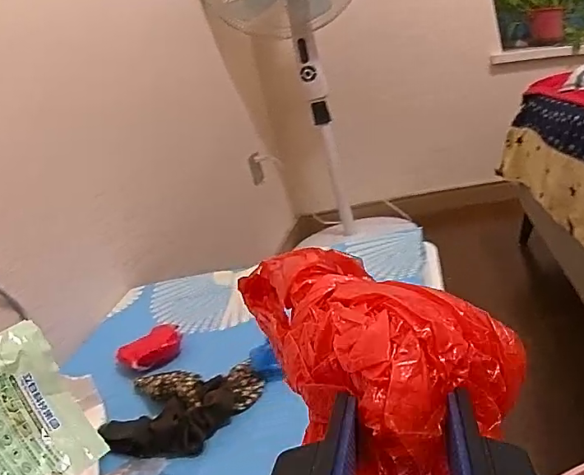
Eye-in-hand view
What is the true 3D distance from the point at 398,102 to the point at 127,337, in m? Looks like 1.218 m.
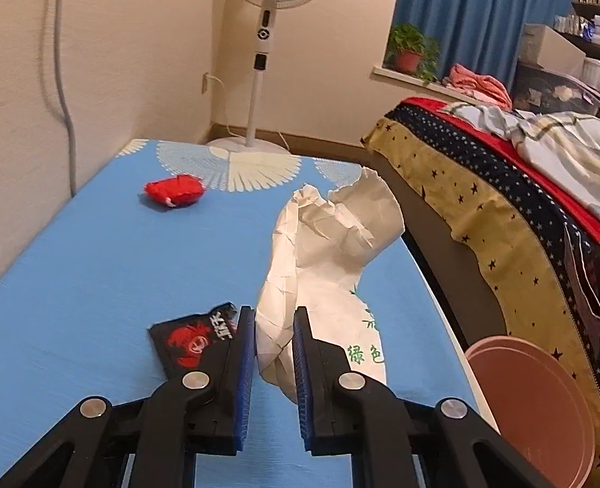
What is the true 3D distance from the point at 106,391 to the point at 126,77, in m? Looks like 0.515 m.
